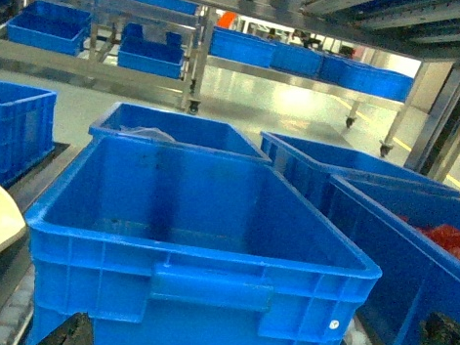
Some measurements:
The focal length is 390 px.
gripper lateral delta to the blue crate @ (197, 267) - 0.02 meters to the left.
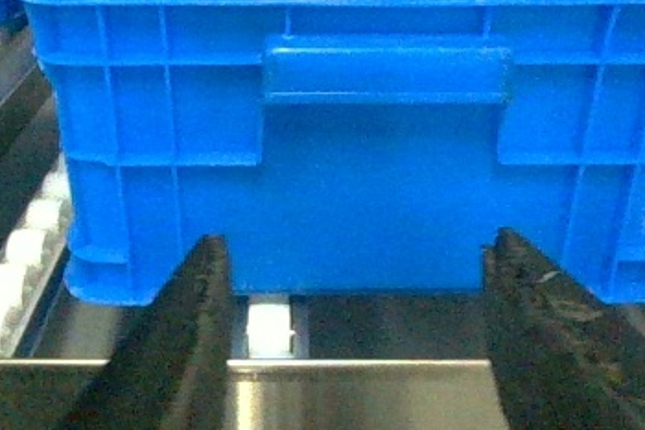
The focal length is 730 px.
gripper lateral delta to the blue crate @ (380, 72) - 0.03 meters to the right.
